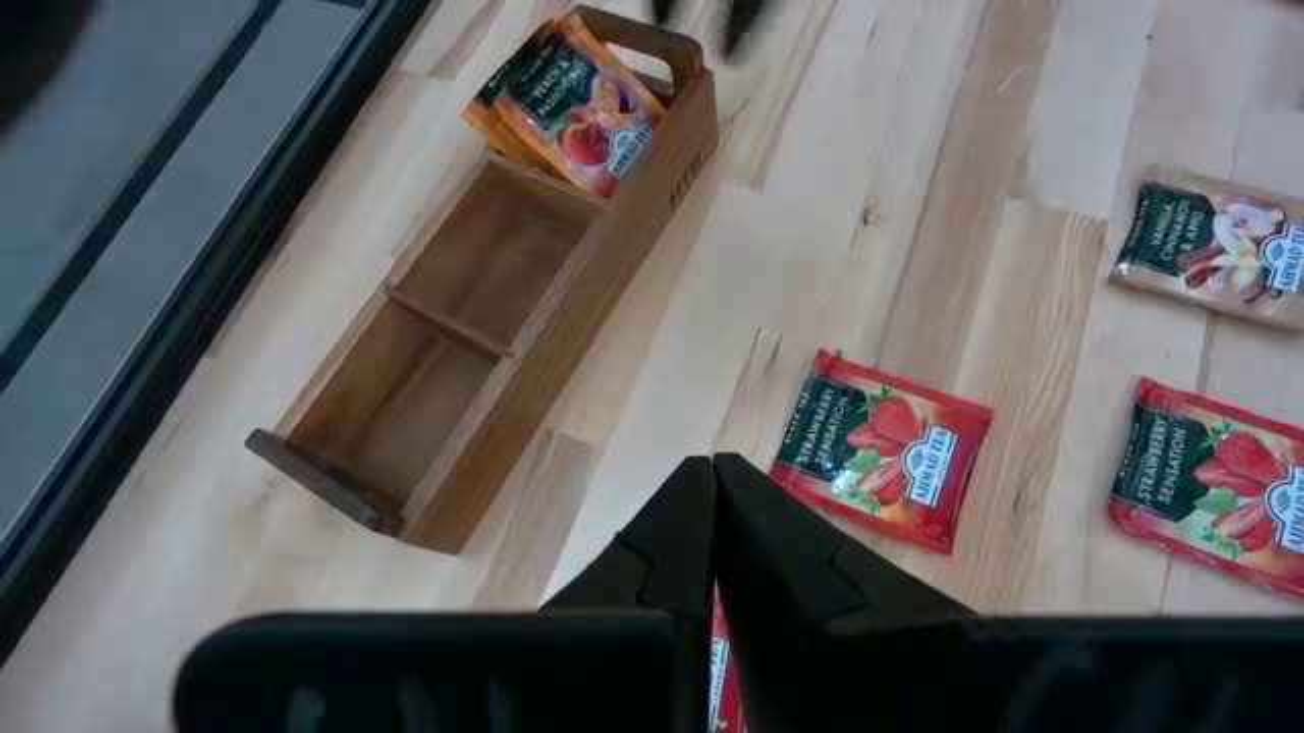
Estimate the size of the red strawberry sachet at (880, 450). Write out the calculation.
Real size ~ 7.4 cm
Edges: (791, 419), (967, 481)
Size in pixels = sqrt((967 - 791)**2 + (481 - 419)**2) = 187 px
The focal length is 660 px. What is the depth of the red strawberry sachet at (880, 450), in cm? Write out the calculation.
Distance = focal length * real size / size in pixels = 660 * 7.4 / 187 = 26.1 cm
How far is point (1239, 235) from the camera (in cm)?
27.8
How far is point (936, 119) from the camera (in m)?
0.33
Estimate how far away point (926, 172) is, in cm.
31.9
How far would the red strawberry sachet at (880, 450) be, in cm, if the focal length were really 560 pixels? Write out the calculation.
Distance = focal length * real size / size in pixels = 560 * 7.4 / 187 = 22.2 cm
